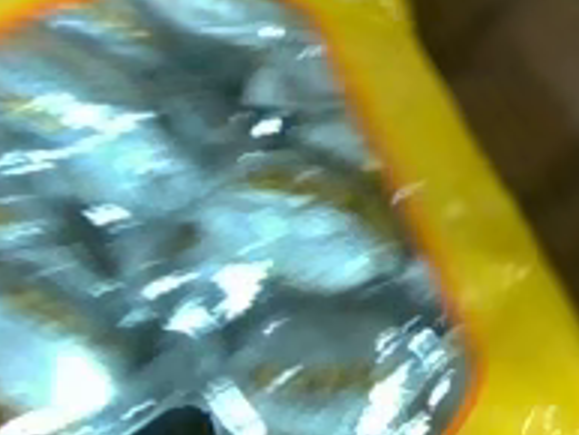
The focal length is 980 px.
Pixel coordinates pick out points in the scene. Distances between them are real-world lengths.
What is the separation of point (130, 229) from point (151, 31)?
2.6cm

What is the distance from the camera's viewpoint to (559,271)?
0.462ft

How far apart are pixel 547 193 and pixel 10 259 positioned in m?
0.074

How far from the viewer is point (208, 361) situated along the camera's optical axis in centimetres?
13.6

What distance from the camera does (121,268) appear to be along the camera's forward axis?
140mm

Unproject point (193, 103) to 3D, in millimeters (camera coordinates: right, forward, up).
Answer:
(-12, 133, 15)

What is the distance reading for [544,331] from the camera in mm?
129

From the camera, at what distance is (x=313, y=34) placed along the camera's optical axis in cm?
12.8

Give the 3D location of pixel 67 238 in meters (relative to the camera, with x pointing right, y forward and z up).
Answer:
(-0.028, 0.142, -0.002)

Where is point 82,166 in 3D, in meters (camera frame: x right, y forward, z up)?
(-0.026, 0.139, 0.007)

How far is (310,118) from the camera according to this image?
0.129 meters

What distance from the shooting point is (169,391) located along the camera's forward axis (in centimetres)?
13.8

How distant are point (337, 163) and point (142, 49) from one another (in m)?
0.030

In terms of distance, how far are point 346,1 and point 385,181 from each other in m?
0.024

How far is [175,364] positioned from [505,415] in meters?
0.044

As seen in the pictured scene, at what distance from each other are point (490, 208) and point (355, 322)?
0.023m

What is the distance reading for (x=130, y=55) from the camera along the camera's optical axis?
13.4 cm

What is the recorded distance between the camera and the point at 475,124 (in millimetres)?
140
